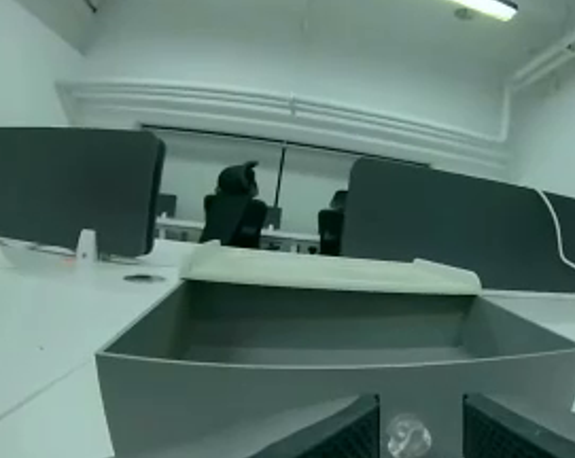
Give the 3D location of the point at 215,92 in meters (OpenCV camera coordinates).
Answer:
(-0.720, -1.253, 3.054)

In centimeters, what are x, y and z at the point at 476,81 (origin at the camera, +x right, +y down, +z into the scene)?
(202.5, -177.5, 304.9)

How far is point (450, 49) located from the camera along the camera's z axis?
303.4 centimetres

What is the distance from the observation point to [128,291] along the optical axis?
16.87 inches

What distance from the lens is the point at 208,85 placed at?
3.016 meters

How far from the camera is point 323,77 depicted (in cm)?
319.6

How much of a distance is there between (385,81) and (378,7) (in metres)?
0.767

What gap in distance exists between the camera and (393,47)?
314.1cm

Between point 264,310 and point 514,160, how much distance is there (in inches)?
144.19

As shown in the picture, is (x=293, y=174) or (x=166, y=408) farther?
(x=293, y=174)

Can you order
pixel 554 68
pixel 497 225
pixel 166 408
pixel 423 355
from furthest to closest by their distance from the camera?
pixel 554 68 > pixel 497 225 > pixel 423 355 > pixel 166 408

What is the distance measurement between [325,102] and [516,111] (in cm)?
221.1

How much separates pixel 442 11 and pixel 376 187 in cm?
314.2

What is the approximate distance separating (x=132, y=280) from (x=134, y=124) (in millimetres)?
3781

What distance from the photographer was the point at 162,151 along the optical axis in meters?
0.634

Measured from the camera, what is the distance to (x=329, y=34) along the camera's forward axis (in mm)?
3190

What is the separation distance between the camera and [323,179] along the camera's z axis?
361.1 cm

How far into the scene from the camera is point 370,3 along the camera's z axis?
278.2 centimetres

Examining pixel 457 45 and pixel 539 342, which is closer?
pixel 539 342

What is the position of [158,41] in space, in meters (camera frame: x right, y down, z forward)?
(-1.481, -1.925, 3.322)

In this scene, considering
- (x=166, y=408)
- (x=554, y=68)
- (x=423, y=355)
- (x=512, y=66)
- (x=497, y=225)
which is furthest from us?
(x=512, y=66)

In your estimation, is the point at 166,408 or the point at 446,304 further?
the point at 446,304

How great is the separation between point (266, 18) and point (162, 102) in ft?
4.466
